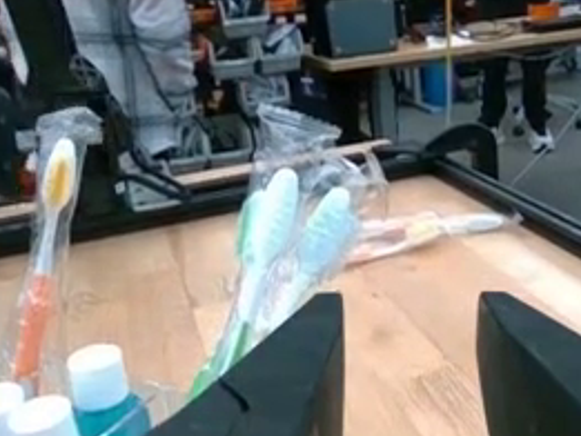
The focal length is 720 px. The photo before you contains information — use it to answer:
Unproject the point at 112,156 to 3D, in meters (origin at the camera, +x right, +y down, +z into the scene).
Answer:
(-0.174, -0.061, 0.722)

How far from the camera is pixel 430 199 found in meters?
0.72

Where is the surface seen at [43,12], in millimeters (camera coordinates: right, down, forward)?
(-208, -175, 618)

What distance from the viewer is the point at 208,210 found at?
0.75 m

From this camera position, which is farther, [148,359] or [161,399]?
[148,359]

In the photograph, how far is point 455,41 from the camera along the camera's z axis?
2.33 meters

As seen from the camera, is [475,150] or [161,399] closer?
[161,399]

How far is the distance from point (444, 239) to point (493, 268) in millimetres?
72

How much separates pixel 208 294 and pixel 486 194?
29.1 cm

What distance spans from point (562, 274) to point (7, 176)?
38.5 cm

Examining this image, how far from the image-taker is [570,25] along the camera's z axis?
253.0 centimetres

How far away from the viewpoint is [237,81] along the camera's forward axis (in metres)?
2.27

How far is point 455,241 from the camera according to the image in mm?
613

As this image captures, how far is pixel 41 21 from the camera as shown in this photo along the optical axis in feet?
2.04

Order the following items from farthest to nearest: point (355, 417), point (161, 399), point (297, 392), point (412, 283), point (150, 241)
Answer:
point (150, 241)
point (412, 283)
point (161, 399)
point (355, 417)
point (297, 392)

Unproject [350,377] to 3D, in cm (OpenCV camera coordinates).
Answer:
(3.7, 9.7, 44.0)

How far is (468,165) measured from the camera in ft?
2.55

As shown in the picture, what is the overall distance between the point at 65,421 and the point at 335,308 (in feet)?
0.64

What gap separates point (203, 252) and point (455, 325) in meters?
0.26

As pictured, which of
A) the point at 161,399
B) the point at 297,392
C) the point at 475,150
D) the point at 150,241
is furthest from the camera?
the point at 475,150

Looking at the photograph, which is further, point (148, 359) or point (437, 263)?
point (437, 263)

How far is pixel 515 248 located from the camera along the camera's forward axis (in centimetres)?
58.8
